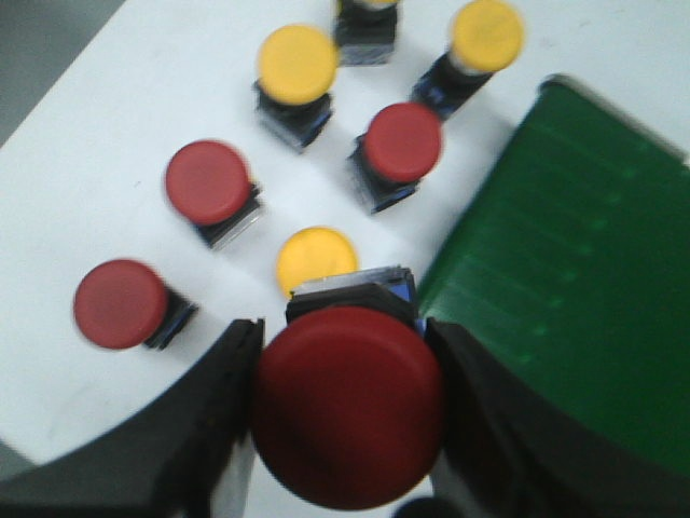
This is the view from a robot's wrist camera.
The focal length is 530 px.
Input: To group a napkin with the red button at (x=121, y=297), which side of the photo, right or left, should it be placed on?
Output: left
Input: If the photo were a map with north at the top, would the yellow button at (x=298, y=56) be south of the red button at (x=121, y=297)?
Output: no
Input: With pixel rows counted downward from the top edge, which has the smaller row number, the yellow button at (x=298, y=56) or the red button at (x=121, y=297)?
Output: the yellow button
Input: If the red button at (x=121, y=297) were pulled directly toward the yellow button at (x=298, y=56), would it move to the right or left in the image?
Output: right
